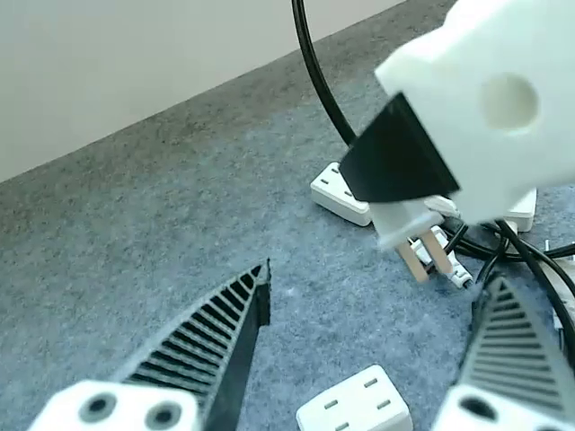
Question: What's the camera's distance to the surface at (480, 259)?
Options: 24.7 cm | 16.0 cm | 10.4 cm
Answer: 24.7 cm

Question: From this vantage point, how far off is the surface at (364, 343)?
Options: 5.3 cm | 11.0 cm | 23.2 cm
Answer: 23.2 cm

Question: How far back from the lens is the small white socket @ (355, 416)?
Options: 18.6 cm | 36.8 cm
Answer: 18.6 cm

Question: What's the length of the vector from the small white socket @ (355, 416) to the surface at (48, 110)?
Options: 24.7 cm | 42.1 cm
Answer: 42.1 cm

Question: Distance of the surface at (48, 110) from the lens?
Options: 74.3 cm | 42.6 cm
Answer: 42.6 cm

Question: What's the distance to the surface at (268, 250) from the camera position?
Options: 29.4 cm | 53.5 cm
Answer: 29.4 cm

